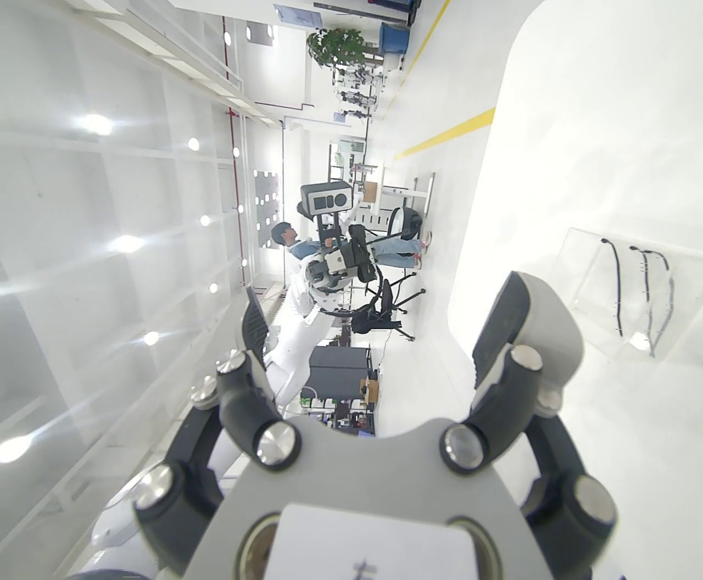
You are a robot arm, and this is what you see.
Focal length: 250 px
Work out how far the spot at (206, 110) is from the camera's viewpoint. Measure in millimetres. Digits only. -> 4838
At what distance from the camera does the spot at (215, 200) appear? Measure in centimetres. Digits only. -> 514.6
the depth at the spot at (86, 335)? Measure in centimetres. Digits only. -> 303.1
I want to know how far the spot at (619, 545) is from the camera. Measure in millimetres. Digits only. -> 205
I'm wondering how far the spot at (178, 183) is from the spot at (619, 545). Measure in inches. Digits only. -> 223.3
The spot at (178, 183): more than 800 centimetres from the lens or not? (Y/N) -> N.
